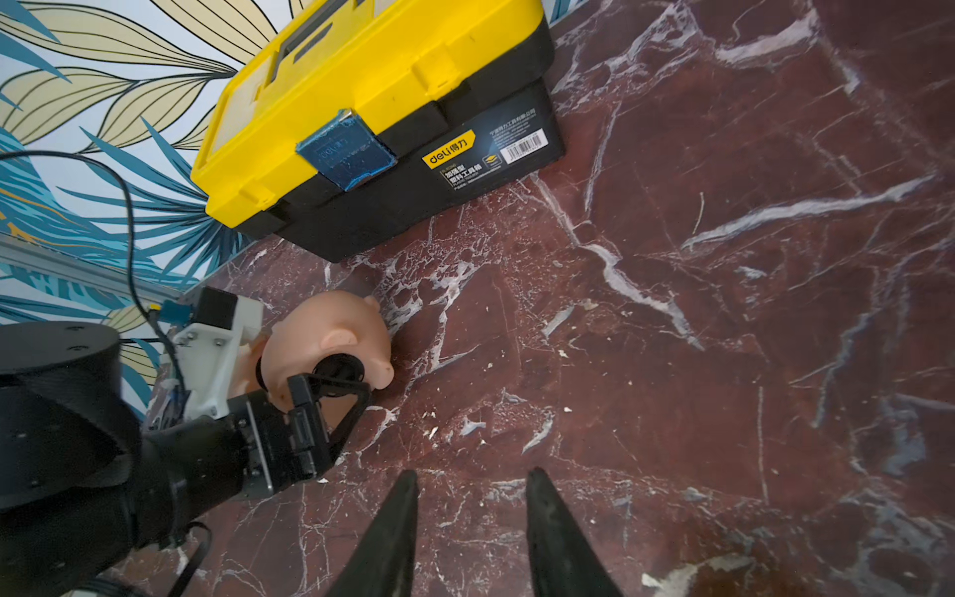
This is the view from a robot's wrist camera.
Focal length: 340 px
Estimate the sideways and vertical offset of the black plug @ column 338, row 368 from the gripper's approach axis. 11.4 cm left, then 9.4 cm down.
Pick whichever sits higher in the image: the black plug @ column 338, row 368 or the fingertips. The black plug @ column 338, row 368.
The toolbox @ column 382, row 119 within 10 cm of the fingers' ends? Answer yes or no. No.
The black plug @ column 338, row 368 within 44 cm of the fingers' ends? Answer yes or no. Yes.
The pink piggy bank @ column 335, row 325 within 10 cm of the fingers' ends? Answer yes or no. No.
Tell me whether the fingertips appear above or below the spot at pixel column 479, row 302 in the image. Below.
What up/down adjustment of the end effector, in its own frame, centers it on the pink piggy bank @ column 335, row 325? 6.8 cm down.
